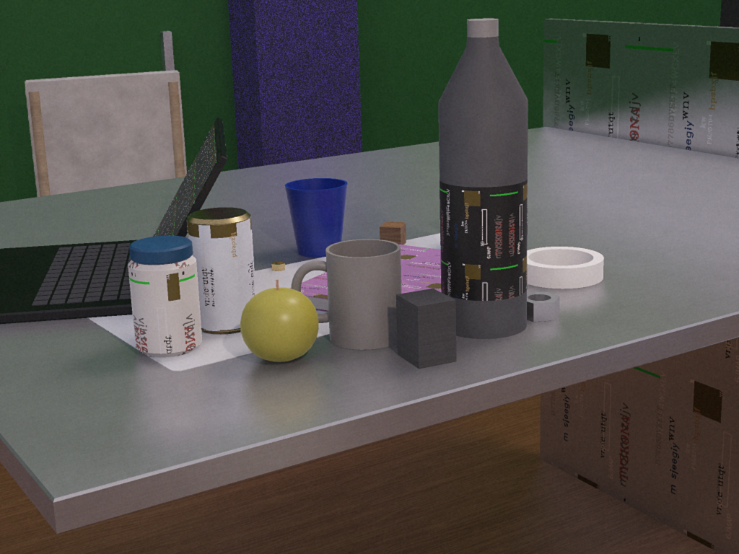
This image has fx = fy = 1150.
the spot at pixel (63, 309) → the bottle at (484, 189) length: 19.0 inches
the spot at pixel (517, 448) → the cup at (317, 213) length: 57.3 inches
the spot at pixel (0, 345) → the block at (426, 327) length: 17.7 inches
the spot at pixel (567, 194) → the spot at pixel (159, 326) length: 34.6 inches
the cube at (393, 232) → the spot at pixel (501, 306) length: 15.1 inches
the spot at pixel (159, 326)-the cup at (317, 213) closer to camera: The spot at pixel (159, 326)
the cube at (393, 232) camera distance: 59.5 inches
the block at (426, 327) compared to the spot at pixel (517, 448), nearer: The block at (426, 327)
